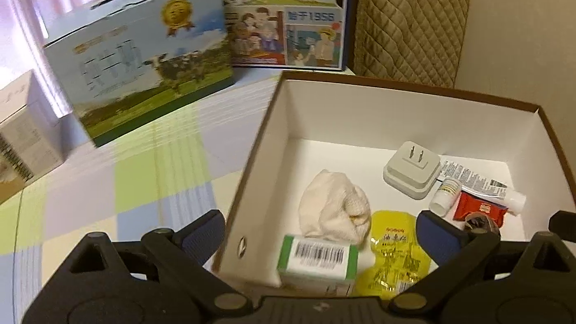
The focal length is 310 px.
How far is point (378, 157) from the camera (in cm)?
41.9
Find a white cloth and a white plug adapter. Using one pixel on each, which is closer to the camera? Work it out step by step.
White cloth: pixel (334, 206), depth ≈ 30.2 cm
White plug adapter: pixel (412, 171), depth ≈ 36.5 cm
Comparison: 30.2 < 36.5
Closer to the camera: white cloth
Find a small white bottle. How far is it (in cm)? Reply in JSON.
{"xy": [445, 196], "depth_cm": 34.8}
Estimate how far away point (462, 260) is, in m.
0.08
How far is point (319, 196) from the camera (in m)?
0.33
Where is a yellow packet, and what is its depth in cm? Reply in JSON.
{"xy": [391, 248], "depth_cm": 31.1}
